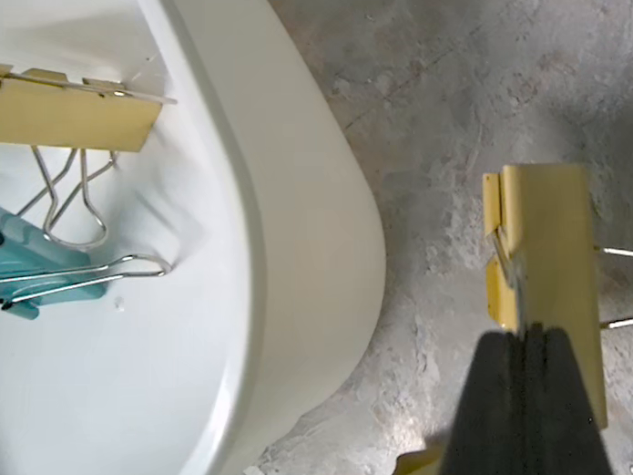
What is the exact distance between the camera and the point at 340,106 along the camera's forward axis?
0.193 metres

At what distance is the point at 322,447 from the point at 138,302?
87 mm

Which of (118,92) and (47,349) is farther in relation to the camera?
(47,349)

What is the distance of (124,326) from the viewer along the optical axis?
9.96 inches

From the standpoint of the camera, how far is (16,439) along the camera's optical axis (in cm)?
28.7

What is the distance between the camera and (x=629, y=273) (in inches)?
5.39

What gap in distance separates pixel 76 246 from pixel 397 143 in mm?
142

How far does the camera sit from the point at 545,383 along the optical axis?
7.5 centimetres

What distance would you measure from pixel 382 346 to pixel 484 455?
0.380 feet

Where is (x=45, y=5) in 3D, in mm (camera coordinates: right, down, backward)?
(-83, -71, -223)

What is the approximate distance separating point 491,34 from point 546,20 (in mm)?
17

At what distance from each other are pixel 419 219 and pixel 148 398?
0.383 feet

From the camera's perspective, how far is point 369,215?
0.565 ft

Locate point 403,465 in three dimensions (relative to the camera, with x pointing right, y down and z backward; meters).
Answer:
(0.025, 0.055, -0.176)

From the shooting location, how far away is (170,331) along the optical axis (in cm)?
23.8

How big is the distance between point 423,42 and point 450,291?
6.7cm

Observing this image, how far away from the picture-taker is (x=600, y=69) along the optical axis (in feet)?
0.458

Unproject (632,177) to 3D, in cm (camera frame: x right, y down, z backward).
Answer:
(7.5, -1.2, -13.5)

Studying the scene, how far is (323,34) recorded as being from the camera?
0.198m

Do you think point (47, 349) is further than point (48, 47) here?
Yes
